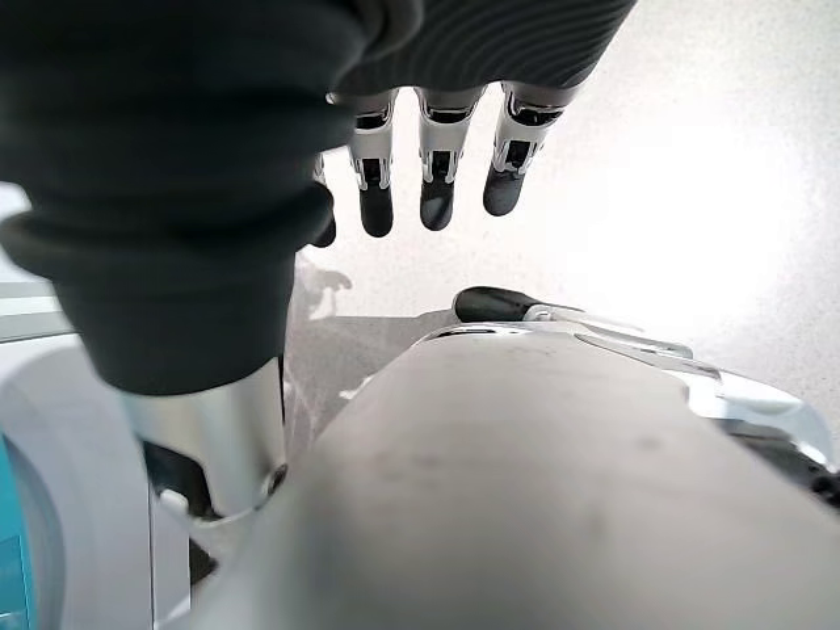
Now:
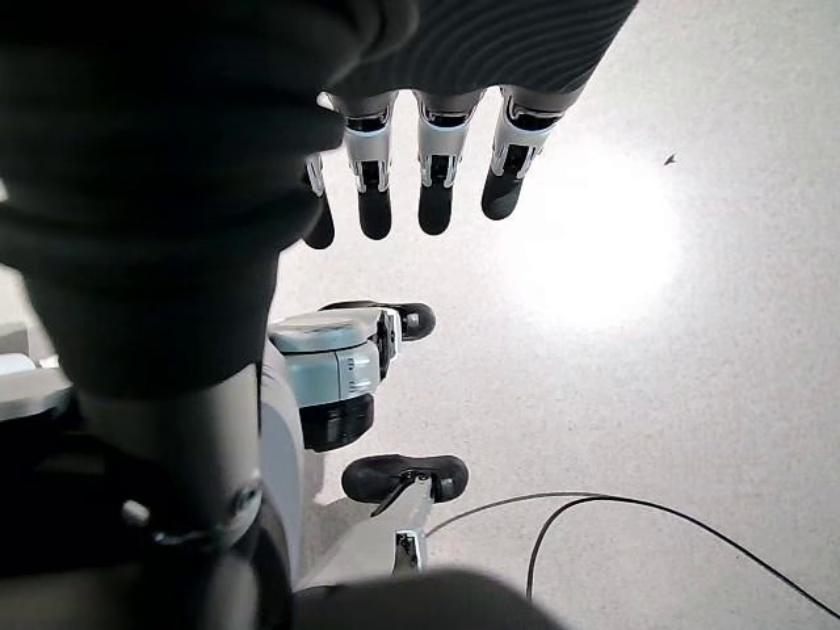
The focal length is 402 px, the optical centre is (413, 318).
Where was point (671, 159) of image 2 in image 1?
out of view
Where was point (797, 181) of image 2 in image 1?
out of view
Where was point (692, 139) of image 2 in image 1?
out of view
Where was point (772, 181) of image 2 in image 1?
out of view
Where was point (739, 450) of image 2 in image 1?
out of view
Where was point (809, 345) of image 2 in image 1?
out of view
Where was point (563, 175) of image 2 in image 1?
[787, 203]
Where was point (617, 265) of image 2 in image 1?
[810, 322]
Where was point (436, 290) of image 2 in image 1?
[592, 293]
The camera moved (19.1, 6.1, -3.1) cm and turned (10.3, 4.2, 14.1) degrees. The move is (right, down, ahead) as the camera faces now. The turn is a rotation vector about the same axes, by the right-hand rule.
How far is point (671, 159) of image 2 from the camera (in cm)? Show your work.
In image 1: out of view, so can't triangulate
Depth by eye ~ 62.4 cm
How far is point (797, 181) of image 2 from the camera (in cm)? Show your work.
In image 1: out of view, so can't triangulate
Depth by eye ~ 59.3 cm
